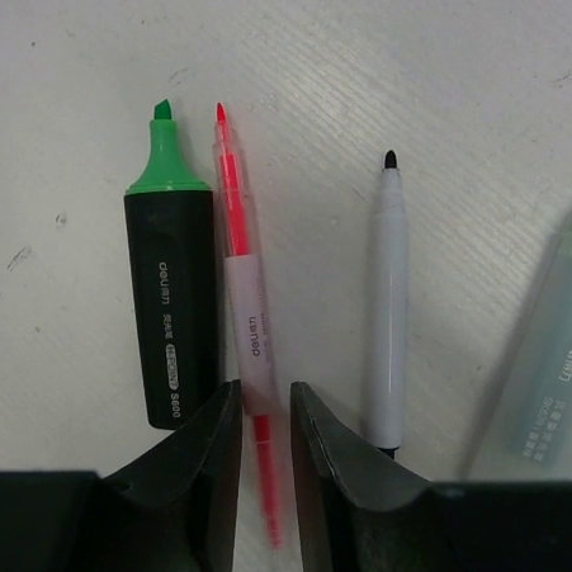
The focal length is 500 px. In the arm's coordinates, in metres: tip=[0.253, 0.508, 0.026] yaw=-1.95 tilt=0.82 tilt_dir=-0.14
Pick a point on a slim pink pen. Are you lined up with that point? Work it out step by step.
Slim pink pen: pixel (249, 316)
Where the gripper would land if it went straight down: (266, 370)
Offset right in the image ≈ -0.004 m
Offset up in the image ≈ 0.017 m
Image right, in the arm's axes = (cos(yaw), sin(yaw)) = (cos(-1.95), sin(-1.95)) = (-0.370, -0.929)
Image up, in the arm's axes = (-sin(yaw), cos(yaw)) = (0.929, -0.370)
Move = offset right * image right + offset up * image up = -0.004 * (-0.370, -0.929) + 0.017 * (0.929, -0.370) = (0.017, -0.003) m
New position = tip + move = (0.253, 0.508) + (0.017, -0.003) = (0.270, 0.505) m
Distance to move = sqrt(0.017^2 + (-0.003)^2) = 0.017 m
Lined up (within 0.02 m)? 0.017 < 0.02, so yes
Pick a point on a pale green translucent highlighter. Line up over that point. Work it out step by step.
Pale green translucent highlighter: pixel (570, 362)
Where the gripper would land if it went straight down: (266, 370)
Offset right in the image ≈ 0.081 m
Offset up in the image ≈ 0.008 m
Image right, in the arm's axes = (cos(yaw), sin(yaw)) = (cos(-1.95), sin(-1.95)) = (-0.370, -0.929)
Image up, in the arm's axes = (-sin(yaw), cos(yaw)) = (0.929, -0.370)
Move = offset right * image right + offset up * image up = 0.081 * (-0.370, -0.929) + 0.008 * (0.929, -0.370) = (-0.023, -0.078) m
New position = tip + move = (0.253, 0.508) + (-0.023, -0.078) = (0.230, 0.430) m
Distance to move = sqrt((-0.023)^2 + (-0.078)^2) = 0.081 m
Lined up to begin with (within 0.02 m)? 0.081 >= 0.02, so no
